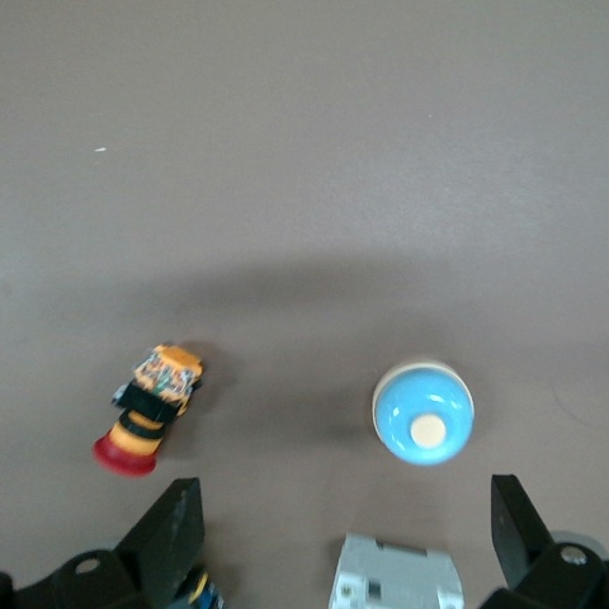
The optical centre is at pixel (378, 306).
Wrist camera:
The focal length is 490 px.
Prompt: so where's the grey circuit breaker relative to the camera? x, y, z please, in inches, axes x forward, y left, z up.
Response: [11.7, -0.4, -6.5]

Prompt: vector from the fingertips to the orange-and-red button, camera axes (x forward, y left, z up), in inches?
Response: [5.0, 5.0, 0.0]

